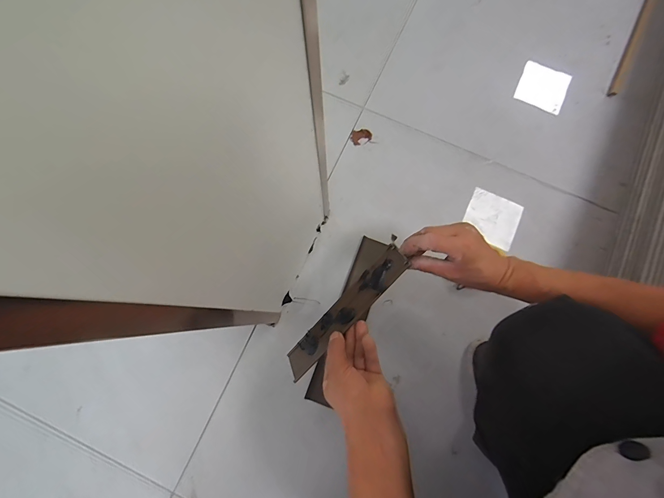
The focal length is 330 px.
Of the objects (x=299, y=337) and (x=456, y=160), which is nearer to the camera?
(x=299, y=337)

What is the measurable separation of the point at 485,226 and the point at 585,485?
533 millimetres

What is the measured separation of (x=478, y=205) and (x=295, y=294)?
0.41 metres

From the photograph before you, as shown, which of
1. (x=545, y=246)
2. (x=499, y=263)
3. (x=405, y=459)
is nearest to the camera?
(x=405, y=459)

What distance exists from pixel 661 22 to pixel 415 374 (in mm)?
988

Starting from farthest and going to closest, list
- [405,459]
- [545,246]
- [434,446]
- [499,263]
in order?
[545,246] > [434,446] > [499,263] > [405,459]

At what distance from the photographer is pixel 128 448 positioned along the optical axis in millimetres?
580

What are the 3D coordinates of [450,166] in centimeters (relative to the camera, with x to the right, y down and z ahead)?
(24.3, -16.9, 67.9)

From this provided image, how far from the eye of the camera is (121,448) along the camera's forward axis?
578 millimetres

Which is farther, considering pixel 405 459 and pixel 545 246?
pixel 545 246

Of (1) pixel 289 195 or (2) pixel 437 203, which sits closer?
(1) pixel 289 195

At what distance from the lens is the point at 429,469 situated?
0.56m

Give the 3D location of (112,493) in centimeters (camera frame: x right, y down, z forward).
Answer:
(-37.6, 41.9, 56.7)

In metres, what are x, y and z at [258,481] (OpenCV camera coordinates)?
(-0.125, 0.395, 0.562)

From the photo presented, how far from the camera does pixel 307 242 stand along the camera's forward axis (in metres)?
0.62

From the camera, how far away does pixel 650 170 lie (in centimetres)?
66.3

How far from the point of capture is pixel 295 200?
590mm

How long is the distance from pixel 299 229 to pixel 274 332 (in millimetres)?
196

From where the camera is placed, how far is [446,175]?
2.212 ft

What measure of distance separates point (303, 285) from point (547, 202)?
525 mm

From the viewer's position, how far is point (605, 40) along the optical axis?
0.77 meters

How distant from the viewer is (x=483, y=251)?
0.39m

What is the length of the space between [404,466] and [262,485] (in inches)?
14.06
